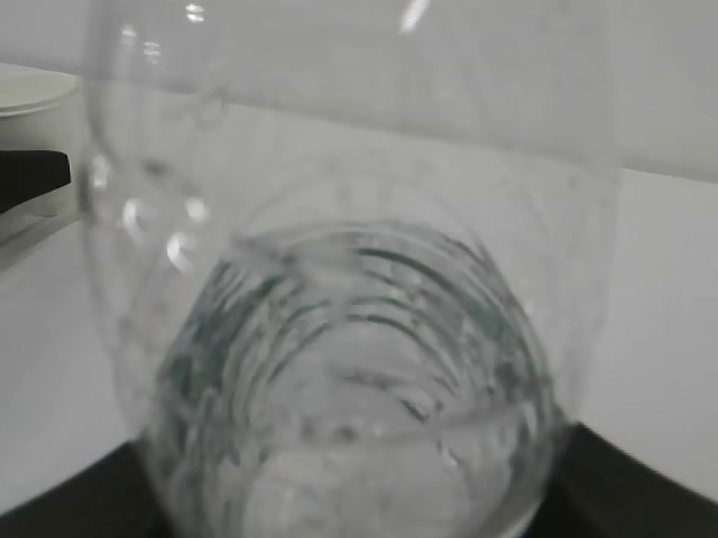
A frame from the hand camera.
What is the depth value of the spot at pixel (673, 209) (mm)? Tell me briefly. Around 378mm.
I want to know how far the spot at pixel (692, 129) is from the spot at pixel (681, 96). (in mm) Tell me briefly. roughly 26mm
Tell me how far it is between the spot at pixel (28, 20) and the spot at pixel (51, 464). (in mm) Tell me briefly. Straight line: 640mm.
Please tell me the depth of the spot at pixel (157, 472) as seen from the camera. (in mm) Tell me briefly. About 72mm.
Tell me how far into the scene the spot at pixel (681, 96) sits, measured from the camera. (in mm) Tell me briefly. 375mm or so.
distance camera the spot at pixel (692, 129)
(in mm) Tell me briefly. About 385mm from the camera.
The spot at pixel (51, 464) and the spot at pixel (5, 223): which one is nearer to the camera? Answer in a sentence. The spot at pixel (51, 464) is closer.
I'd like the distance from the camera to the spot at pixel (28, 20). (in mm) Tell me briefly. Approximately 676mm.
